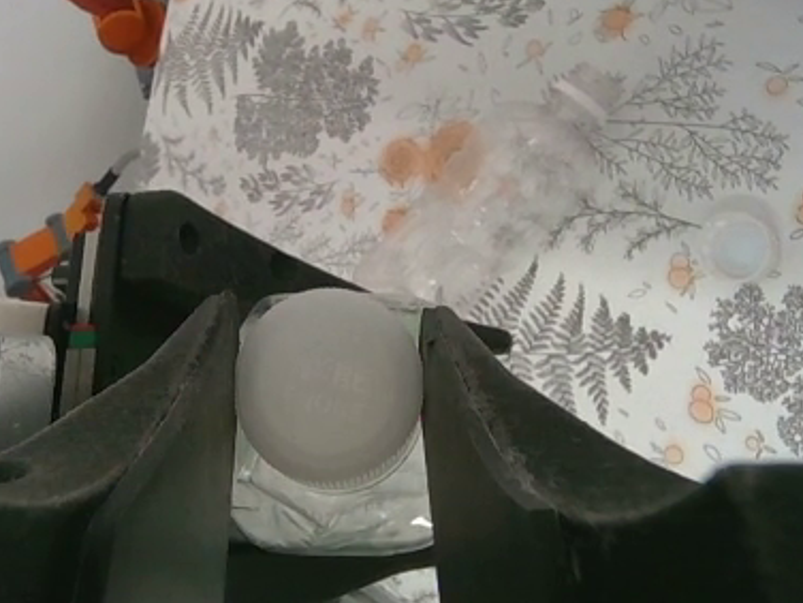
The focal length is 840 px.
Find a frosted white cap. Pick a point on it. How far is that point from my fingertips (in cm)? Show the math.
Where the fingertips would meet: at (333, 321), depth ≈ 14.9 cm
Frosted white cap: at (327, 370), depth ≈ 13.8 cm
Ahead = object depth - fingertip depth = 13.8 - 14.9 = -1.1 cm
Right of the fingertips ≈ -0.1 cm
Down from the fingertips ≈ 0.7 cm
Distance = sqrt(ahead^2 + right^2 + down^2) = sqrt((-1.1)^2 + (-0.1)^2 + 0.7^2) = 1.3 cm
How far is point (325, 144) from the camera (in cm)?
57.8
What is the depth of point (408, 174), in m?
0.517
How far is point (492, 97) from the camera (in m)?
0.478
